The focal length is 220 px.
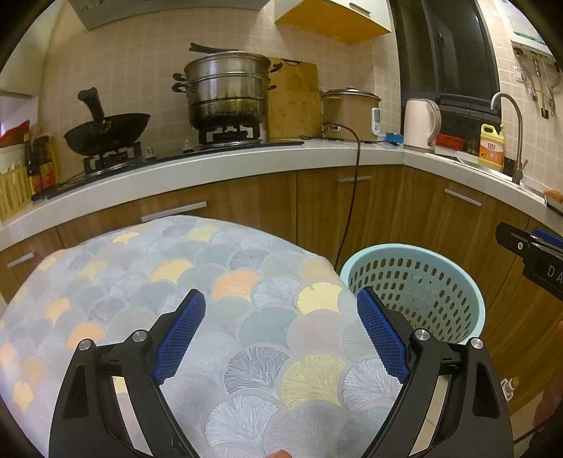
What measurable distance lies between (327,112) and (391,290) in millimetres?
776

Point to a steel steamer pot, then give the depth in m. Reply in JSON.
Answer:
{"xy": [227, 90], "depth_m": 0.529}

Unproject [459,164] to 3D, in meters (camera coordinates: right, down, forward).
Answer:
(0.588, -0.226, 0.508)

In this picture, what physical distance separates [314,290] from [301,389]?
114mm

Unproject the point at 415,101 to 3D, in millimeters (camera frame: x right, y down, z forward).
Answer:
(580, -569, 671)

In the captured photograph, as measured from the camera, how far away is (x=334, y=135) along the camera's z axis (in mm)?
837

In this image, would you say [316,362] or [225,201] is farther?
[225,201]

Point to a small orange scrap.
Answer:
(279, 454)

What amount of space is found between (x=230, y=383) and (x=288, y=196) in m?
0.451

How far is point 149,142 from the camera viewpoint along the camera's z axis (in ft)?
2.506

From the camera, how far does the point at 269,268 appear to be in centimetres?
26.1

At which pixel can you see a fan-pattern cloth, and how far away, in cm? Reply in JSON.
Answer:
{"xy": [235, 285], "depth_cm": 23.4}

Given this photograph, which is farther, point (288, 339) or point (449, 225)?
point (449, 225)

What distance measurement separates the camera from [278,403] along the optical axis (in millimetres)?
121

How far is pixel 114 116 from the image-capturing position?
376 mm

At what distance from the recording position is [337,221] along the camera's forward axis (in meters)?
0.651

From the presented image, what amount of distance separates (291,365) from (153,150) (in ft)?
3.209

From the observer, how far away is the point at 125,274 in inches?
9.34

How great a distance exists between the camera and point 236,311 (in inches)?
7.92

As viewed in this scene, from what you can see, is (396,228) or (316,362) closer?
(316,362)

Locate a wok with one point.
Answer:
[105,132]
